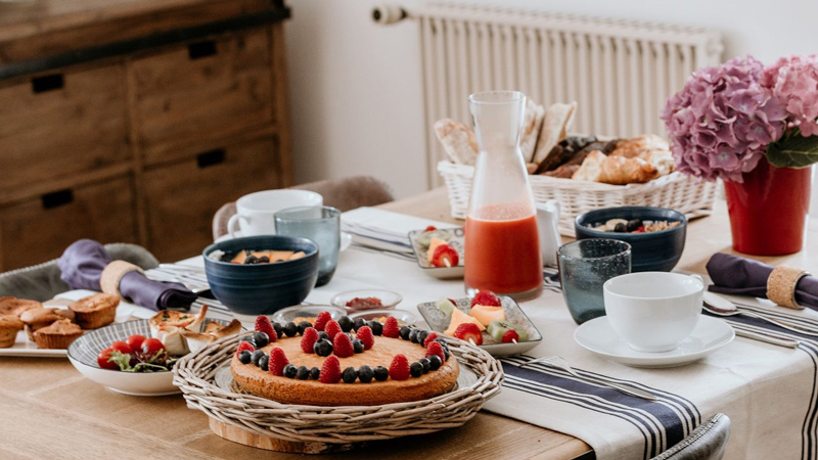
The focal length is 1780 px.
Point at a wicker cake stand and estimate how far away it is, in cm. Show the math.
Pixel: (326, 419)
Edges: (188, 404), (498, 392)
Size in pixels = sqrt((498 - 188)^2 + (404 - 392)^2) = 310 px
Actual size: about 32.1 cm
Depth = focal length * actual size / size in pixels = 1780 * 32.1 / 310 = 184.3 cm
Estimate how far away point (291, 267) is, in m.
2.279
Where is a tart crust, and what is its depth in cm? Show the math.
Pixel: (341, 388)
Edges: (234, 378), (459, 372)
Size in pixels = sqrt((459 - 234)^2 + (378 - 372)^2) = 225 px
Actual size: about 23.5 cm
Depth = focal length * actual size / size in pixels = 1780 * 23.5 / 225 = 185.9 cm
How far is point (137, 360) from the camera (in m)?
2.059
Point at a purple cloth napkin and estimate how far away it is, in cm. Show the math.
Pixel: (131, 284)
Edges: (60, 257), (189, 305)
Size in pixels = sqrt((189 - 60)^2 + (305 - 257)^2) = 138 px
Actual size: about 19.3 cm
Depth = focal length * actual size / size in pixels = 1780 * 19.3 / 138 = 248.9 cm
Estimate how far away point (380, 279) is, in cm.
246.7
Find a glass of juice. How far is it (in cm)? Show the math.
Pixel: (501, 203)
Edges: (495, 91), (505, 293)
Size in pixels = sqrt((505 - 495)^2 + (293 - 91)^2) = 202 px
Actual size: about 26.0 cm
Depth = focal length * actual size / size in pixels = 1780 * 26.0 / 202 = 229.1 cm
